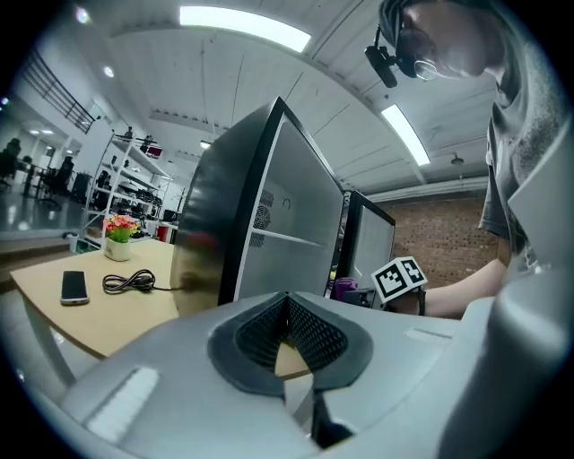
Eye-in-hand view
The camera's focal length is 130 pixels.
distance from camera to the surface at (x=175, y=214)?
~330.7 cm
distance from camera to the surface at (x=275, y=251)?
~51.7 cm
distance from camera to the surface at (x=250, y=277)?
~43.9 cm
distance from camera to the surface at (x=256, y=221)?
~41.9 cm
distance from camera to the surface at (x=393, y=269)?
~21.2 cm
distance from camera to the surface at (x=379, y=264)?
~55.5 cm
